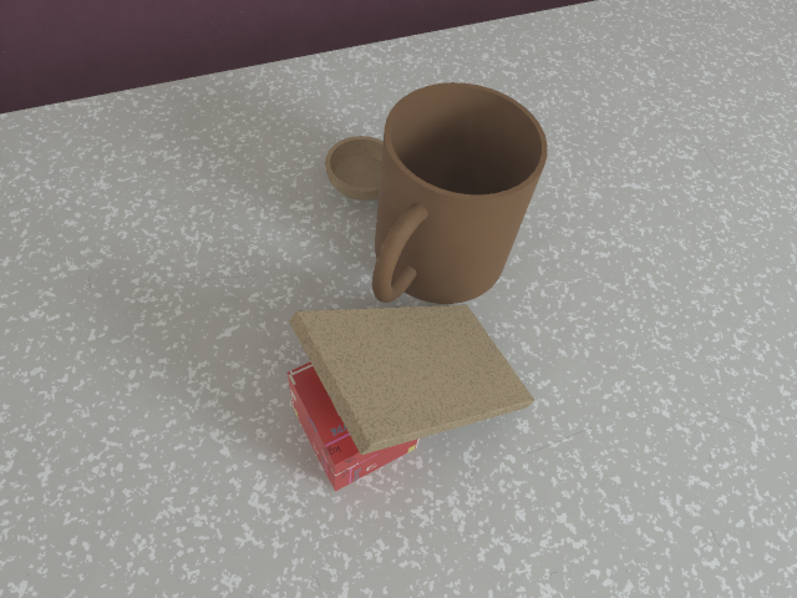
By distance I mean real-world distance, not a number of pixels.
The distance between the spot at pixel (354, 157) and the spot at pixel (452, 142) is 8.4 centimeters.
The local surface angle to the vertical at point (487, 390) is 56°.
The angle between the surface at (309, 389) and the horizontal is 0°.
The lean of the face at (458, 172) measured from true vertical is 0°.
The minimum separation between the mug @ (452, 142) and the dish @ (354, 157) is 0.9 centimeters.
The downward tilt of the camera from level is 57°.
